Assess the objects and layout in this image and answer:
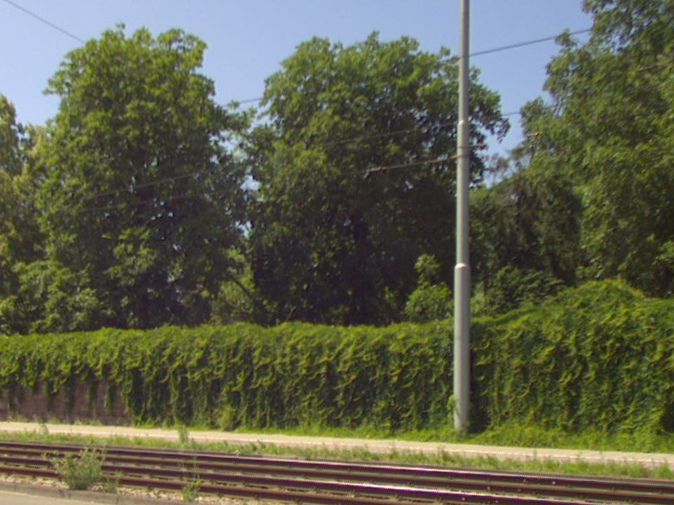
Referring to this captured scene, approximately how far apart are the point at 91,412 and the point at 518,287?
21.1 meters

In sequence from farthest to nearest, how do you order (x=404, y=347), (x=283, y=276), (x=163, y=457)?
(x=283, y=276)
(x=404, y=347)
(x=163, y=457)

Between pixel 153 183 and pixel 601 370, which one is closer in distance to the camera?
pixel 601 370

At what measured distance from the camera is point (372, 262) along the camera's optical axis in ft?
109

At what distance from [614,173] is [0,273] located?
93.8ft

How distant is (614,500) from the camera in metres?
13.0

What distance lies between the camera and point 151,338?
27608mm

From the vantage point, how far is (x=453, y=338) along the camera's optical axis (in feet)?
74.0

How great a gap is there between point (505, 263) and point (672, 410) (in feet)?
78.4

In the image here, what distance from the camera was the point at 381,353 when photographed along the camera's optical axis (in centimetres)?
2322

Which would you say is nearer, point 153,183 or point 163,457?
point 163,457

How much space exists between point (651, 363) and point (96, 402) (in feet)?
53.3

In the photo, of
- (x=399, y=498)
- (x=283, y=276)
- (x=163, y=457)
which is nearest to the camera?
(x=399, y=498)

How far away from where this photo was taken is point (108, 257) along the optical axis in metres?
31.8

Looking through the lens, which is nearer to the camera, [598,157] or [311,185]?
[598,157]

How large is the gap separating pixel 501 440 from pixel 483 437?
40 centimetres

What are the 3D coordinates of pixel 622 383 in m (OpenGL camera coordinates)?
(5.81, -2.69, -20.46)

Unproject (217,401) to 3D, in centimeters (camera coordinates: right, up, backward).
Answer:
(-334, -407, -2572)

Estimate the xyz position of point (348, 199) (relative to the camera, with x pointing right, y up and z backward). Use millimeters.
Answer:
(298, 1847, -34506)

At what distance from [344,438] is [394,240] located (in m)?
11.4

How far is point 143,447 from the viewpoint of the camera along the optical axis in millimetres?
20446

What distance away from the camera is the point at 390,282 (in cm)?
3373

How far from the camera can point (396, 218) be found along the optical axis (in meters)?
37.8
